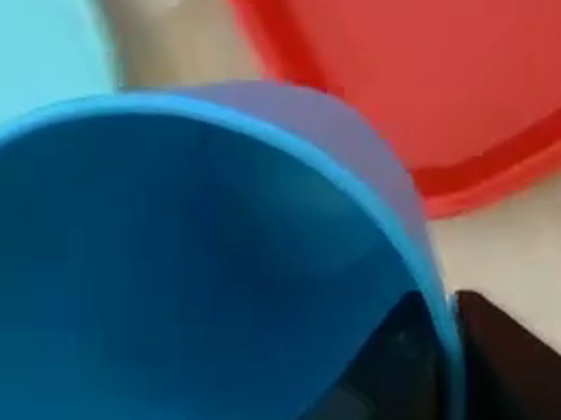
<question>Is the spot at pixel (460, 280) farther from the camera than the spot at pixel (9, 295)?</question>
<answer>yes</answer>
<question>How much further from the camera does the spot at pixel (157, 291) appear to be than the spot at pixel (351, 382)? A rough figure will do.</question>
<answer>Looks like 3 inches.</answer>
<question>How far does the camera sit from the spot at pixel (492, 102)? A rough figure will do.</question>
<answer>Close to 11 inches.</answer>
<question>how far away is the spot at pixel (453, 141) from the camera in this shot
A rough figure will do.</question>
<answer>The depth is 12 inches.</answer>
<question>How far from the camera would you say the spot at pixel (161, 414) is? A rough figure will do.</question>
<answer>5 inches.</answer>
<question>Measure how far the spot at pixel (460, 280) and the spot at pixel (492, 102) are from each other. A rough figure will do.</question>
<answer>approx 3 inches</answer>
